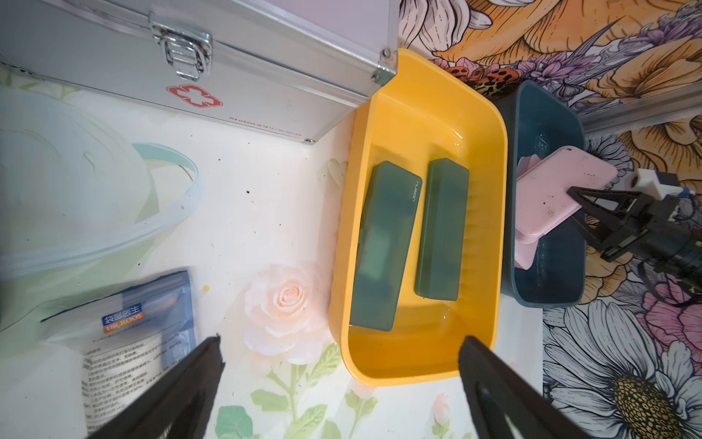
the metal box at (267, 77) forward offset from fingertips along the tool axis: 5.3 in.
tool-frame planar end effector move to the metal box at (267, 77): 2.1 in to the left and 3.5 in up.
